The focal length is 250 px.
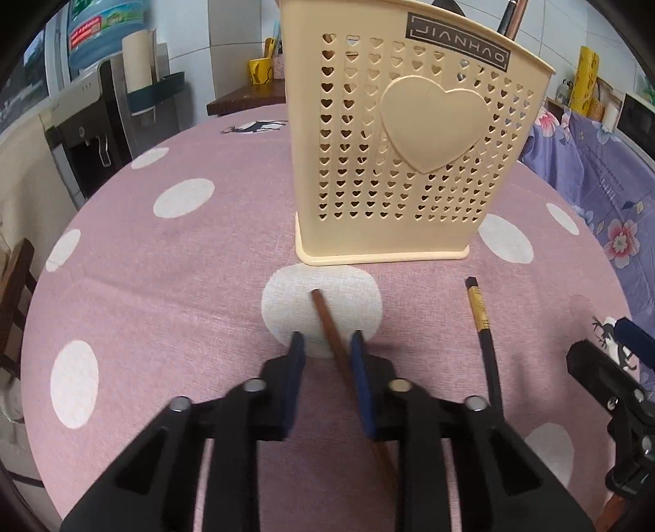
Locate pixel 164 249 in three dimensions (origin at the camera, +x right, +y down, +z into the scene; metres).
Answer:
(-0.130, -0.020, 0.169)

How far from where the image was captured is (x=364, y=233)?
0.485 ft

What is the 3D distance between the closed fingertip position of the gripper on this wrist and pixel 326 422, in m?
0.044

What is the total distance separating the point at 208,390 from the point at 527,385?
18.7cm

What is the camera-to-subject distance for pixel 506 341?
0.129m

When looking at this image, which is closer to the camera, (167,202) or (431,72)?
(431,72)

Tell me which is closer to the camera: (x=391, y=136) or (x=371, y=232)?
(x=391, y=136)

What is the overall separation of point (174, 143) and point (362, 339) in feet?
1.399

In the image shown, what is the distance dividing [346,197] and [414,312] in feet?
0.255

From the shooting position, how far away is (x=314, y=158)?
0.105 metres

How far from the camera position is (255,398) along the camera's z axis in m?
0.070

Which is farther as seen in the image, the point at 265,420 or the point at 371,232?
the point at 371,232

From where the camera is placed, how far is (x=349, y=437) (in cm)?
9.9

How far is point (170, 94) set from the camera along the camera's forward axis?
432 millimetres

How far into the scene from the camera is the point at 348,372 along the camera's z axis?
12.0cm

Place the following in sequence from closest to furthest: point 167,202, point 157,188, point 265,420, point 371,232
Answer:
point 265,420
point 371,232
point 167,202
point 157,188

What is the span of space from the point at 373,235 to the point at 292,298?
62 mm

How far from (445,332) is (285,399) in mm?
103

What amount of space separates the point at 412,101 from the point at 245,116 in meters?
0.421

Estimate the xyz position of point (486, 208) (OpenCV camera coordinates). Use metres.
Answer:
(0.103, -0.043, 0.136)

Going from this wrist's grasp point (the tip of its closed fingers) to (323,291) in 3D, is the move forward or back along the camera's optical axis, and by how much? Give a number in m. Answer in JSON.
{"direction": "forward", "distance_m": 0.020}

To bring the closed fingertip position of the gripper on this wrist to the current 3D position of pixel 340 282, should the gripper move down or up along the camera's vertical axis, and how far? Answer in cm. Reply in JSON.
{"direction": "up", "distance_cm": 3.0}

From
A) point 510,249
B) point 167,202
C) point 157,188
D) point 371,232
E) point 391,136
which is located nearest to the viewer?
point 391,136

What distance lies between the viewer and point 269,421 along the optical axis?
64mm

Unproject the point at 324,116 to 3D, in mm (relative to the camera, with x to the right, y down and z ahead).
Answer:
(-2, -66, 89)

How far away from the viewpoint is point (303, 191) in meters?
0.122

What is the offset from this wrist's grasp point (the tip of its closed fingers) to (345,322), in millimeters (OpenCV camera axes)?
(10, -8, 7)
